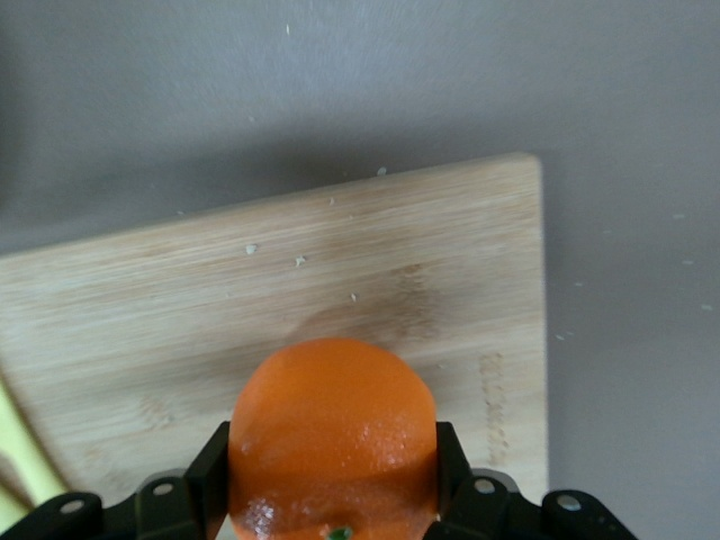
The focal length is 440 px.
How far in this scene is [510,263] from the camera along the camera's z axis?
0.179m

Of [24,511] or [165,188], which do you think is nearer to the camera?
[165,188]

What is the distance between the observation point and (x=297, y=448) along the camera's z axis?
118 mm

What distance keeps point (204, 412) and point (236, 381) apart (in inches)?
0.89

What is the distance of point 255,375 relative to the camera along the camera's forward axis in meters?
0.143

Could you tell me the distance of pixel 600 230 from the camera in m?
0.192

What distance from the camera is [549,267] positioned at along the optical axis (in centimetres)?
19.7

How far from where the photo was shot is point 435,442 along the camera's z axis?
13.6cm

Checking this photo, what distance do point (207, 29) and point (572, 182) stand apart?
15.4 cm

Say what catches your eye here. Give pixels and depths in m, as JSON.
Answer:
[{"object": "orange", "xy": [332, 426], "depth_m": 0.120}, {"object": "wooden cutting board", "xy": [339, 271], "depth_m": 0.174}]

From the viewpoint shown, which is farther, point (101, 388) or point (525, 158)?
point (101, 388)

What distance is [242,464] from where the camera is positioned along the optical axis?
12.3cm

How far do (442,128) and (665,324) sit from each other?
0.150 metres

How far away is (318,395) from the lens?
125 mm

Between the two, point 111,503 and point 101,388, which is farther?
point 111,503

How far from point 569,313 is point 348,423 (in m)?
0.136

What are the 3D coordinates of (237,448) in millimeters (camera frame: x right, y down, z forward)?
(-36, 50, 125)

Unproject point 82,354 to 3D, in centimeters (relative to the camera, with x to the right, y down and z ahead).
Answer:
(-11.7, 3.3, 18.0)
